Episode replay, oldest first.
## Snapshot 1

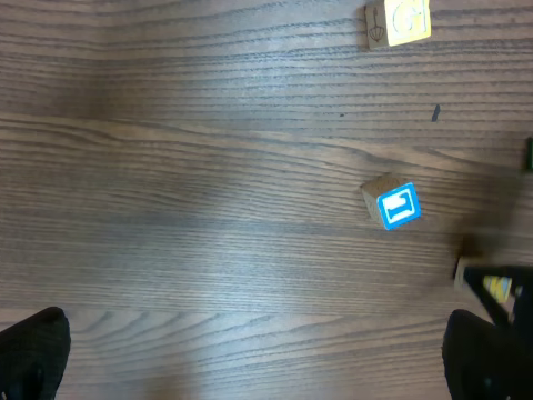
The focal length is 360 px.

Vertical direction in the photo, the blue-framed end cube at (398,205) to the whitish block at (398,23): up.
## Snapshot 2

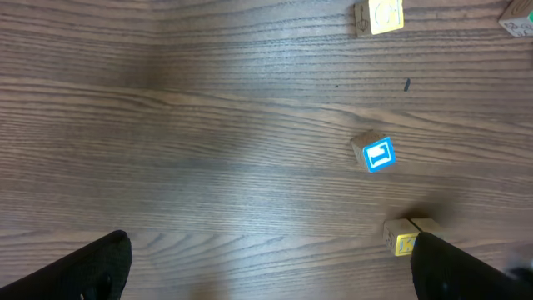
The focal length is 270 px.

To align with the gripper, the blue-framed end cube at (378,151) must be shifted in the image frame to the left.
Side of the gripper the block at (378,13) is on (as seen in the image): right
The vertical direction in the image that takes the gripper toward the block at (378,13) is up.
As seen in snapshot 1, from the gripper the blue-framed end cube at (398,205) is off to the right.
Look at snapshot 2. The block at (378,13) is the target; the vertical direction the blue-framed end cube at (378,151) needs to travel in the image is up.
